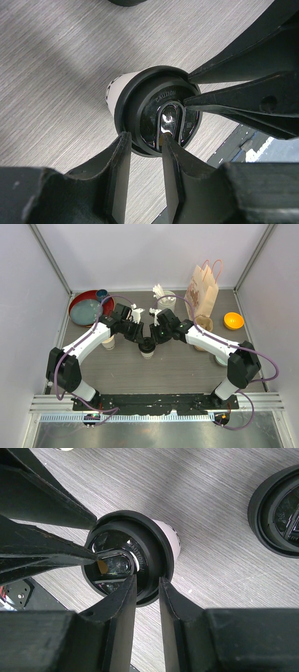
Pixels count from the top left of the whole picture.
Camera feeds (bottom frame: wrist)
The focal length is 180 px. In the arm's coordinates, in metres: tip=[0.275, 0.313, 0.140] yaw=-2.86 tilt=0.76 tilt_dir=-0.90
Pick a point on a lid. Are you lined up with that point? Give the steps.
Lid: at (149, 541)
Going straight down, the gripper lands at: (146, 581)
Gap right in the image ≈ 0.002 m
Gap up in the image ≈ 0.032 m
Image right, in the arm's axes = (cos(yaw), sin(yaw)) = (cos(-2.86), sin(-2.86)) = (-0.961, -0.278)
Image up, in the arm's axes = (-sin(yaw), cos(yaw)) = (0.278, -0.961)
Move = gap right * image right + gap up * image up = 0.002 * (-0.961, -0.278) + 0.032 * (0.278, -0.961) = (0.007, -0.031) m
New position = tip + move = (0.275, 0.313) + (0.007, -0.031) = (0.282, 0.282) m
Distance to move = sqrt(0.007^2 + (-0.031)^2) = 0.032 m
Lined up (within 0.02 m)? 0.032 >= 0.02, so no
